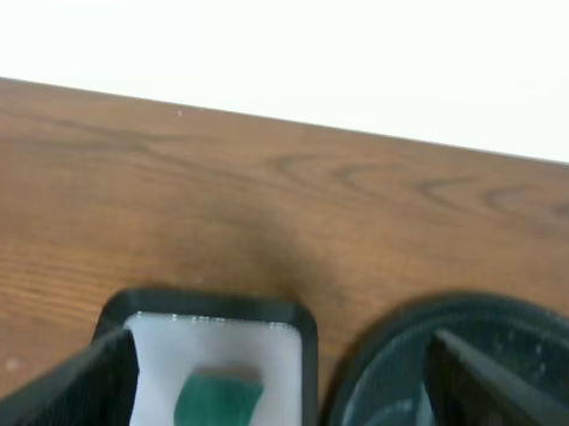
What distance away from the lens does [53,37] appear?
49.9 cm

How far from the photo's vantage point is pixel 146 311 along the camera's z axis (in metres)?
0.363

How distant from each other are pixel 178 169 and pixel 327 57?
0.781ft

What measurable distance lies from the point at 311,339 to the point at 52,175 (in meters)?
0.361

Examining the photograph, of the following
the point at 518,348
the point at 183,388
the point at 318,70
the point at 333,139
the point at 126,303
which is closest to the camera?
the point at 183,388

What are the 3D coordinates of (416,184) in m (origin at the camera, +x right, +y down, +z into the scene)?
(0.179, -0.039, 0.522)

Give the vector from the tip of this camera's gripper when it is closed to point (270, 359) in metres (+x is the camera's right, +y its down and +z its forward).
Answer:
(-0.011, 0.100, 0.257)

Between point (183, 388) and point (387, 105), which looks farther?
point (387, 105)

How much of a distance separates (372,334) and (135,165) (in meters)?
0.346

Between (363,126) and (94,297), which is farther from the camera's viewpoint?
(363,126)

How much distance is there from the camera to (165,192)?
46.3 cm

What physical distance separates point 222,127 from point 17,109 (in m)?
0.282

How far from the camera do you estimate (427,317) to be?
1.283 ft

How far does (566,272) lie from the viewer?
458 millimetres

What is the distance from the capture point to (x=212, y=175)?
0.489 m

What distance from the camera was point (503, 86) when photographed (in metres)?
0.501

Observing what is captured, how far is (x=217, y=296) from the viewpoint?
36.7 centimetres

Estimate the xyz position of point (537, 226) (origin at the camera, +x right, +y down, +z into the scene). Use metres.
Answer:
(0.329, 0.018, 0.499)

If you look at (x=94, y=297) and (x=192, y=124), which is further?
(x=192, y=124)

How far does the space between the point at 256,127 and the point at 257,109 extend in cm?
2.8

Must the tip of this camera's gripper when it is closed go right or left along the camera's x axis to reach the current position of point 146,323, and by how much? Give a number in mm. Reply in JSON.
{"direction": "left", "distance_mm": 128}

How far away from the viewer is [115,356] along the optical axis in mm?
84

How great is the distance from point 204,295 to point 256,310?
52 millimetres

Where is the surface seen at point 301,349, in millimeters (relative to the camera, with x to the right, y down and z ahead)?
(16, 128, 360)

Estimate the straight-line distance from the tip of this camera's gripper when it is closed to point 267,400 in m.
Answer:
0.268

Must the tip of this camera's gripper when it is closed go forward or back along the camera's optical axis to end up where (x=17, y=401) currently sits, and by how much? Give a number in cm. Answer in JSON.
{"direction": "back", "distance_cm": 3.6}

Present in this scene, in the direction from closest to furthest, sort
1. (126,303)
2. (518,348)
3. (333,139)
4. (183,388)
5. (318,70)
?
(183,388) < (126,303) < (518,348) < (318,70) < (333,139)
